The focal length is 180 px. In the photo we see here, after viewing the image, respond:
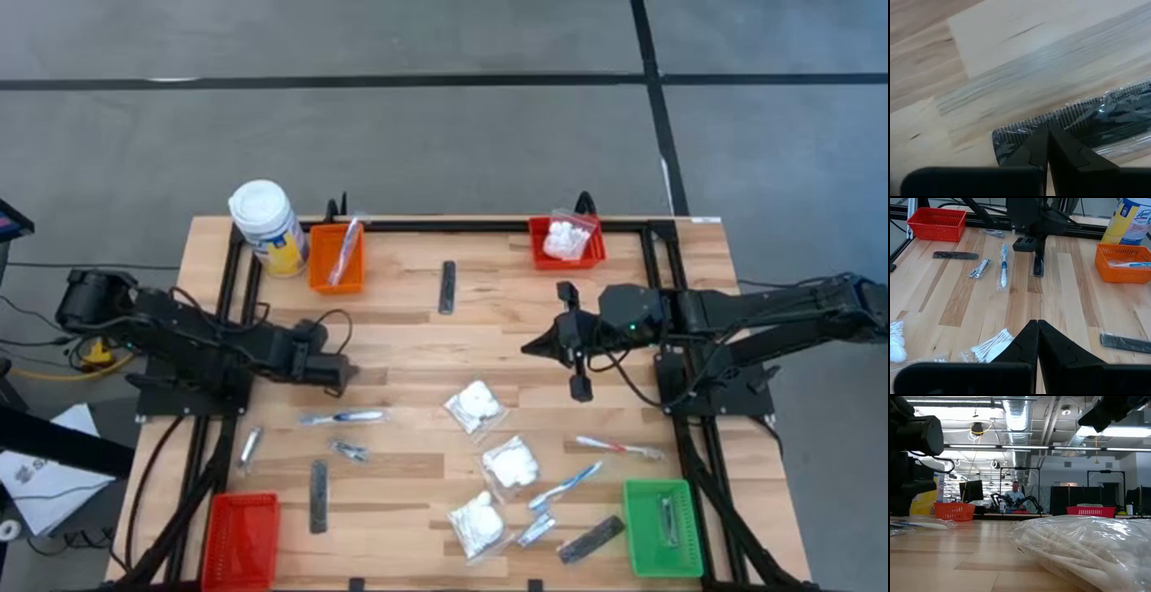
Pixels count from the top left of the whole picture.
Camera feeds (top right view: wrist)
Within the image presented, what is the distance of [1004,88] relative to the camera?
0.387 feet

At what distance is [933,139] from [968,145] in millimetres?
26

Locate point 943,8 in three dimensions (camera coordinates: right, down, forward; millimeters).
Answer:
(-52, -60, 123)

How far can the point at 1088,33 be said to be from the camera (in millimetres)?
107

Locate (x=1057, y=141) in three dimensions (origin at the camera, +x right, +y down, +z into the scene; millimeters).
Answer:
(17, 20, 78)

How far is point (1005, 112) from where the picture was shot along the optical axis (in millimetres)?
119

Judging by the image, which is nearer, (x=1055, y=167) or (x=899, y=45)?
(x=1055, y=167)

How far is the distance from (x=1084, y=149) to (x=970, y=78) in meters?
0.087

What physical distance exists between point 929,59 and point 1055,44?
0.284ft

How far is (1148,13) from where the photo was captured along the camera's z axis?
0.100m

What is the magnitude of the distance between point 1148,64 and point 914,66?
6.11 inches

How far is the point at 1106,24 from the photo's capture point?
0.105 m

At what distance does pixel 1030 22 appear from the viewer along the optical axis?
113mm

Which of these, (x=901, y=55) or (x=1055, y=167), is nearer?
(x=1055, y=167)

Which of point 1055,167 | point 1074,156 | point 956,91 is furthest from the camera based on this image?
point 956,91

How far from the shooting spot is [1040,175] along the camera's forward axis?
3.4 cm

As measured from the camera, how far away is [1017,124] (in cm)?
11.7

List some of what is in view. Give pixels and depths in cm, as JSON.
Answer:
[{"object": "wrapped dark comb", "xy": [1114, 117], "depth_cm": 10.3}]
